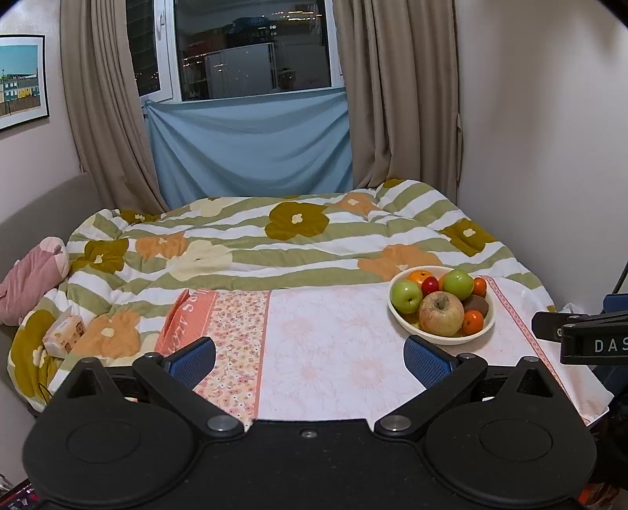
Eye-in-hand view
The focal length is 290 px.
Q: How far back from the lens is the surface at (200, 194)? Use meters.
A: 1.63 meters
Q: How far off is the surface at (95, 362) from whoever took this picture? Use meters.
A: 0.08 meters
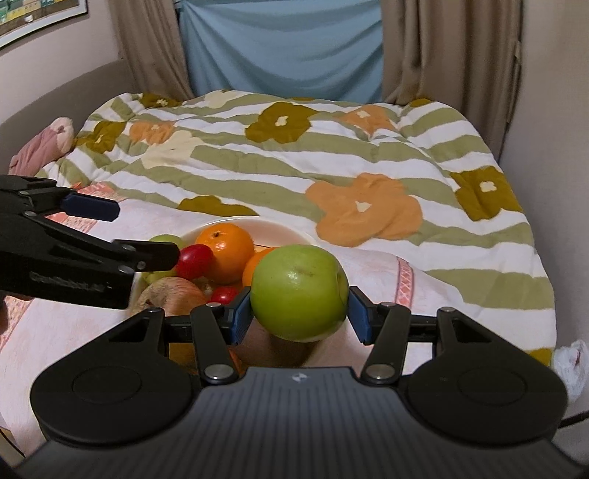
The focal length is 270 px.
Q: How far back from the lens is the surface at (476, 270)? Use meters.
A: 0.43 meters
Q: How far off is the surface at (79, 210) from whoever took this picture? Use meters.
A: 0.16 meters
